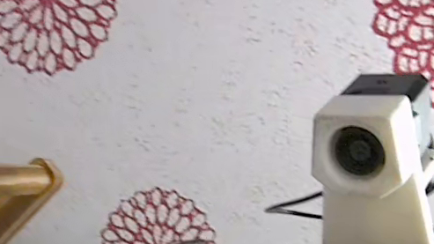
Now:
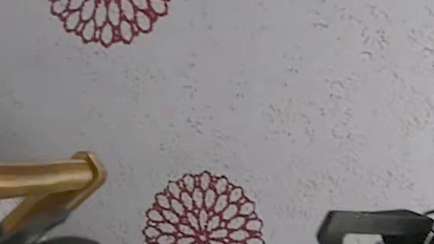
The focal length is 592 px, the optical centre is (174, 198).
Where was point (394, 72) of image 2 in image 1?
[326, 79]
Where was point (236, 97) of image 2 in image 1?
[180, 114]
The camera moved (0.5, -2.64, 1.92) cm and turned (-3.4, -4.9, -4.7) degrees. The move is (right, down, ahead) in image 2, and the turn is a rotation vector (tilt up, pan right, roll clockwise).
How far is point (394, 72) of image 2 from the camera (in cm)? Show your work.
In image 1: (326, 79)
Lens distortion: small, but non-square pixels can throw off triangulation
Depth ≈ 72.8 cm
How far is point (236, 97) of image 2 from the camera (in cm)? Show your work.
In image 1: (180, 114)
Lens distortion: small, but non-square pixels can throw off triangulation
Depth ≈ 78.7 cm
